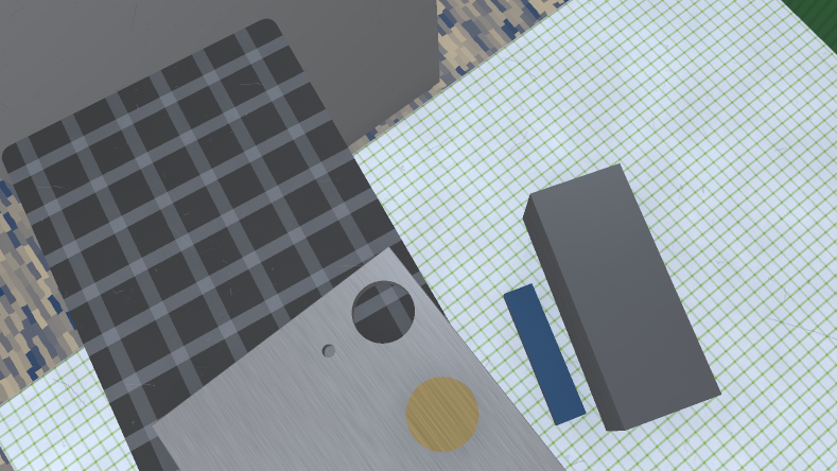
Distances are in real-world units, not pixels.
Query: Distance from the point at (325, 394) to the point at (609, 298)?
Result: Roughly 7.1 inches.
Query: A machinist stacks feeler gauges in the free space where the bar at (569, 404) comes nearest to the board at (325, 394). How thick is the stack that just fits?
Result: Roughly 0.5 inches.
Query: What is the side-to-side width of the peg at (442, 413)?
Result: Roughly 1.7 inches.
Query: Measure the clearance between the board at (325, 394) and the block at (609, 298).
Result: Roughly 1.4 inches.
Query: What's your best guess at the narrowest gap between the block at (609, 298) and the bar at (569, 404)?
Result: Roughly 0.4 inches.
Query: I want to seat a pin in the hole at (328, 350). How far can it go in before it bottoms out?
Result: Roughly 0.4 inches.
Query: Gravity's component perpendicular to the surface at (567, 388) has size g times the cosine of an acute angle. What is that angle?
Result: Roughly 0 deg.
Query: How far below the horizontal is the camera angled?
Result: Roughly 75 deg.
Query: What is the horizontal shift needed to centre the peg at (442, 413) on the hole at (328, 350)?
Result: Roughly 3.1 inches.
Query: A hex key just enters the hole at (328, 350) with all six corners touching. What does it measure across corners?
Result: Roughly 0.3 inches.
